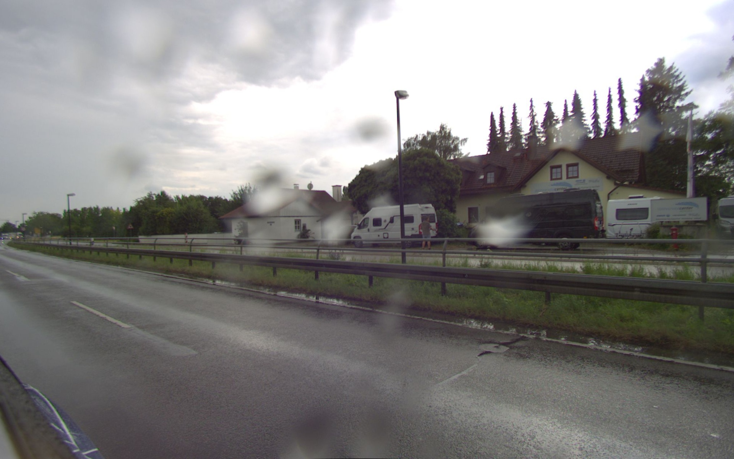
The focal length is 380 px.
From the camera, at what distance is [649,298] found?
531 centimetres

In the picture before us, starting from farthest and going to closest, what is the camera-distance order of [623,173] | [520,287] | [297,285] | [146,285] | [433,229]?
[623,173], [433,229], [146,285], [297,285], [520,287]

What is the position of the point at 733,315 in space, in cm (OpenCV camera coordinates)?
(530, 121, 543)

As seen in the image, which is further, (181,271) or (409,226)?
(409,226)

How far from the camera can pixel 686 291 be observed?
5.08 meters

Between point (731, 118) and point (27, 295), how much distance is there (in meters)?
23.7

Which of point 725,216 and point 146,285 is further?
point 725,216

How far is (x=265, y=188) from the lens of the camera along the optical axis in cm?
5238

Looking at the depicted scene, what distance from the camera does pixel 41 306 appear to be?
320 inches

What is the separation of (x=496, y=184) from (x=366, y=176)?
11880 mm

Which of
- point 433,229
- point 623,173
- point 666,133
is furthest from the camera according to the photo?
point 666,133

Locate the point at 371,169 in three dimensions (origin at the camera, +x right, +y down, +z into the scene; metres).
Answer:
(0.76, -4.46, 29.64)

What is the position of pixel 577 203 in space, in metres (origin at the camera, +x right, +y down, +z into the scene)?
(9.80, -1.10, 17.30)

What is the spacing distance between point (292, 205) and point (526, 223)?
25.0 m

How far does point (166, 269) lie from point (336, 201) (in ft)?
143

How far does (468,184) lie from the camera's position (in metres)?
35.0

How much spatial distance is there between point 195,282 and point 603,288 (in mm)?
10997

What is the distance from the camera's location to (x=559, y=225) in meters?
17.8

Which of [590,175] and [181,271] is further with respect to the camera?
[590,175]

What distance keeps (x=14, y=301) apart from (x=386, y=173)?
73.8ft

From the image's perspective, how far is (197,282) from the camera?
39.0 feet

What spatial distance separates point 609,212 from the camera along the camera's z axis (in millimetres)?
21961

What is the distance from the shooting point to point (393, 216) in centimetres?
2370
